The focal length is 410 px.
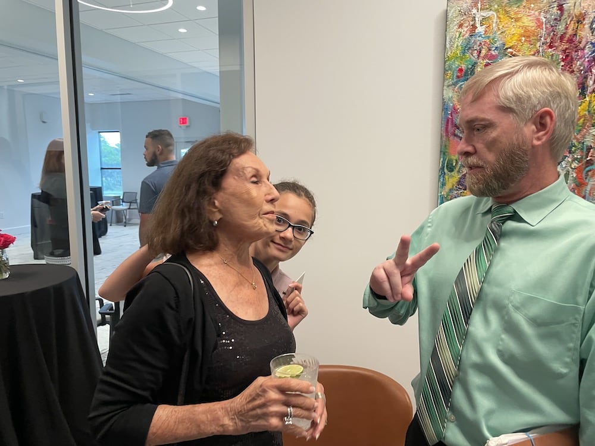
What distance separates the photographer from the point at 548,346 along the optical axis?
99 cm

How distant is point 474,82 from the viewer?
1156 millimetres

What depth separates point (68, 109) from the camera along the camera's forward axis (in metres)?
2.74

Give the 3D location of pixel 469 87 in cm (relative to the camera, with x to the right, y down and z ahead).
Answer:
(50, -39, 118)

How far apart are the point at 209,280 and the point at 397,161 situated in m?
1.42

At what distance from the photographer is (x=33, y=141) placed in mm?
3289

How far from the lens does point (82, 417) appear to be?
2.07 m

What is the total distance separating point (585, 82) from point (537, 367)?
4.61 feet

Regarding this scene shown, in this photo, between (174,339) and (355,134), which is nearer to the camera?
(174,339)

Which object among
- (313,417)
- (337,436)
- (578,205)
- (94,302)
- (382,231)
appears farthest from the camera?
(94,302)

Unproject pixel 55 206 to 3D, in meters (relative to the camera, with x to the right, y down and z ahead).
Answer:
(-1.79, -0.13, 3.03)

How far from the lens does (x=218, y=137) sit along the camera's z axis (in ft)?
3.84

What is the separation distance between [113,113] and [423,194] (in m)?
2.43

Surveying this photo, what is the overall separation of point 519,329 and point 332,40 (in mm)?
1728

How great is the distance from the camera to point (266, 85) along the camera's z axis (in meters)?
2.32

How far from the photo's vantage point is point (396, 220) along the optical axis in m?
2.18

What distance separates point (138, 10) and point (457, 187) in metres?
2.55

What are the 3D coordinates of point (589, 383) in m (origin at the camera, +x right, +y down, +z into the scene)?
(0.66, 0.36, 0.92)

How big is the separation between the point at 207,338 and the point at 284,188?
0.84 meters

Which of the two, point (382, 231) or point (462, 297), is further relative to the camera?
point (382, 231)

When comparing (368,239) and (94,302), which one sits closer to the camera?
(368,239)

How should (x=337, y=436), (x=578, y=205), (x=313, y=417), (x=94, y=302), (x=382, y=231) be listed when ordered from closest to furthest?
1. (x=313, y=417)
2. (x=578, y=205)
3. (x=337, y=436)
4. (x=382, y=231)
5. (x=94, y=302)

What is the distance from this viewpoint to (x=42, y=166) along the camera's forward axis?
10.1ft
